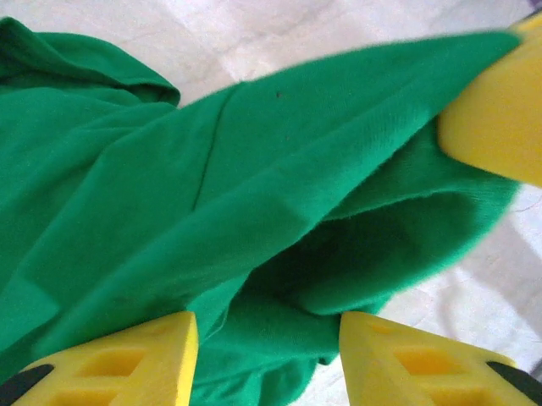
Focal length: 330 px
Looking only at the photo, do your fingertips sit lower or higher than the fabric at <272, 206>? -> In the photo, the fingertips appear lower than the fabric at <272, 206>.
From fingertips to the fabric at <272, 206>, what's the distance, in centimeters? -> It measures 4.1cm.
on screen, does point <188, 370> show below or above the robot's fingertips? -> In the shot, point <188, 370> is below the robot's fingertips.
